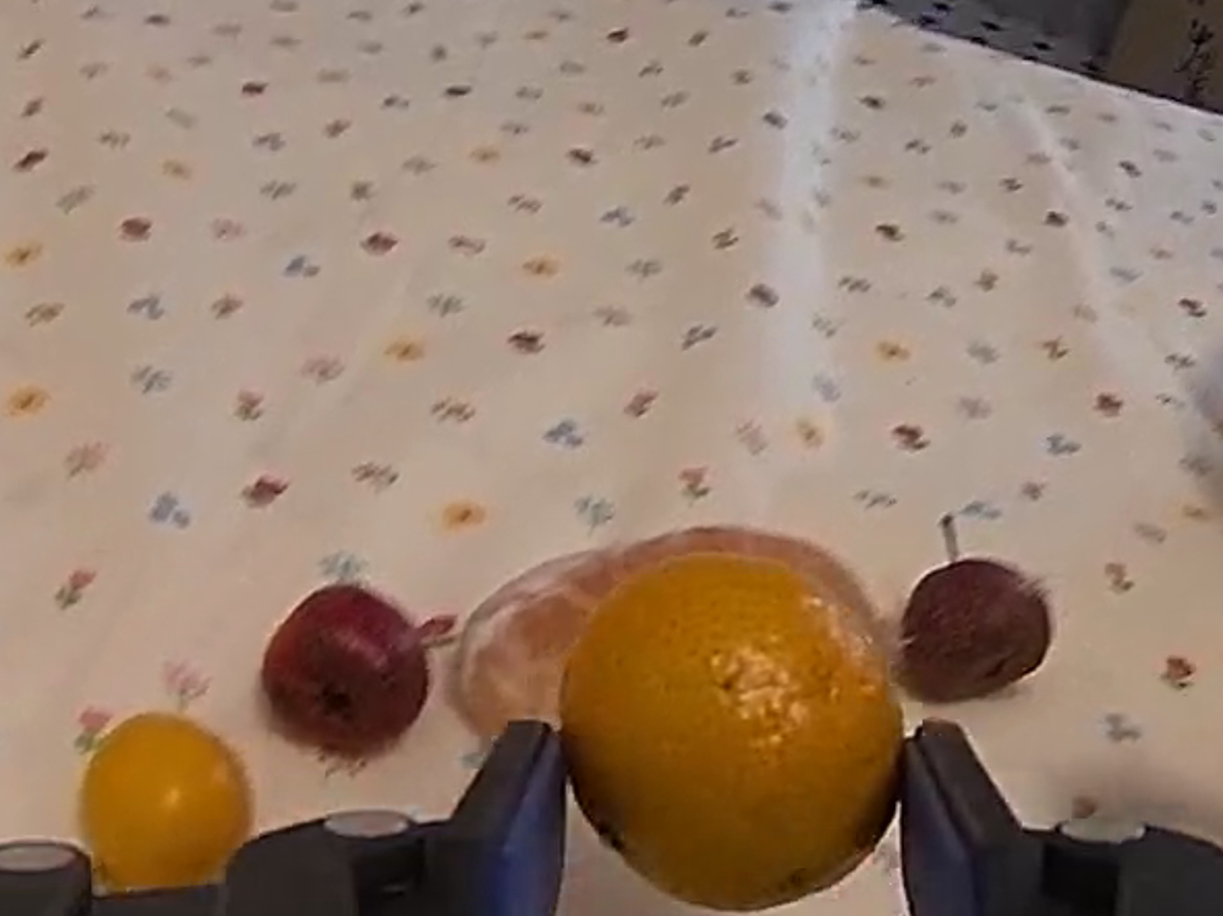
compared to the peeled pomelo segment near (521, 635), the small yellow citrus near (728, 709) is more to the right in this shot.
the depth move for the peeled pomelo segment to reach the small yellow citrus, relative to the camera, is closer
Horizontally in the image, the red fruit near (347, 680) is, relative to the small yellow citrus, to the left.
